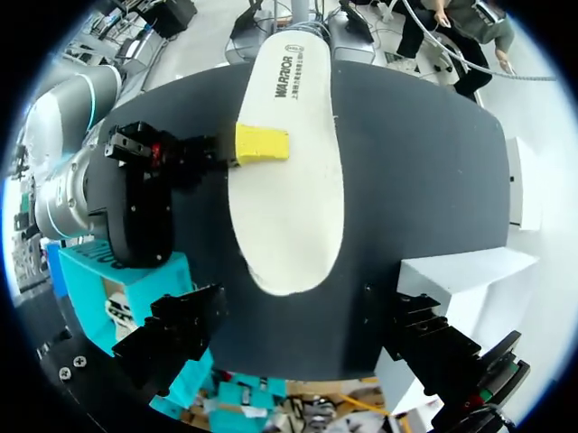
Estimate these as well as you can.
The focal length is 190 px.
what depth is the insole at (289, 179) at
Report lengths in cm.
13cm.
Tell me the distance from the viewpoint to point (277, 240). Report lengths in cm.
13cm.
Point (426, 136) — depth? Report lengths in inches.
10in.
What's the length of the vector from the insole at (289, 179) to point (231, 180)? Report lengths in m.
0.04m.
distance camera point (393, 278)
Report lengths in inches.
12in.
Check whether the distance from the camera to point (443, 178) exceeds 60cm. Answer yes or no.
No.
